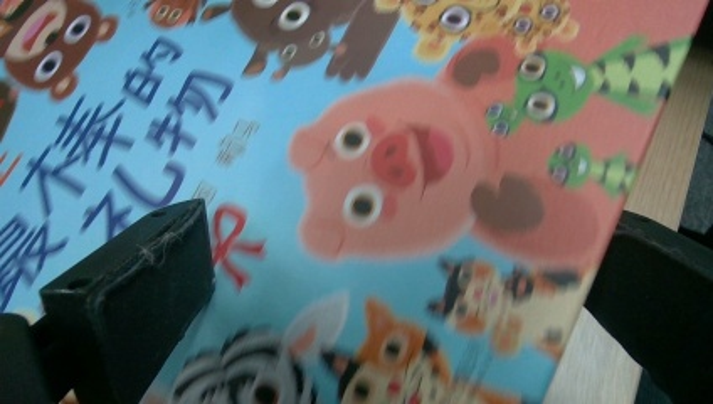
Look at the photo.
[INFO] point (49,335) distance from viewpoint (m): 0.057
